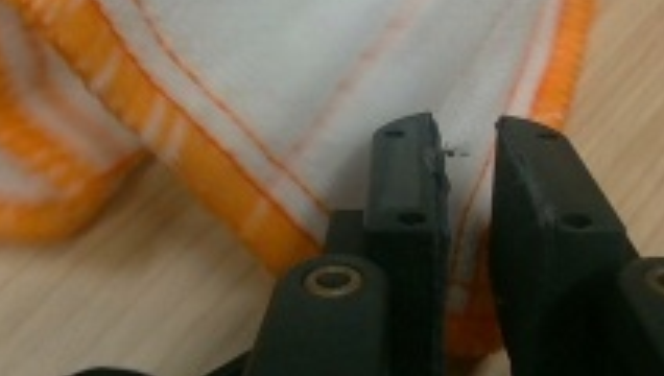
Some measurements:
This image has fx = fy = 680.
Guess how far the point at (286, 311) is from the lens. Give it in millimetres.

67 mm

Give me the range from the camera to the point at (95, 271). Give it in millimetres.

111 mm

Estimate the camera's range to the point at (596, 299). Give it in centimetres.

7.2 cm

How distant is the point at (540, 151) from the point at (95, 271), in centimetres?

7.1 cm

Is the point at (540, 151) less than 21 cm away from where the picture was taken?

Yep

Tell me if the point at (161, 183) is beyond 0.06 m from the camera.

Yep

